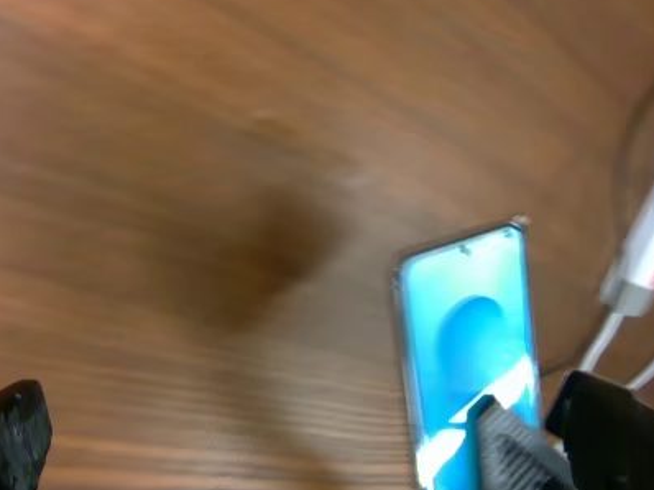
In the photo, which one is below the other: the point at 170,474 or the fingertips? The point at 170,474 appears below the fingertips in the photo.
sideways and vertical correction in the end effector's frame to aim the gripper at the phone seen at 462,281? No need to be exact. Move the gripper 6cm right and 5cm down.
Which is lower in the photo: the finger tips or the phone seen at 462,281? The finger tips are lower in the photo.
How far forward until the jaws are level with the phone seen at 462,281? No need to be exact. Around 12cm to go.
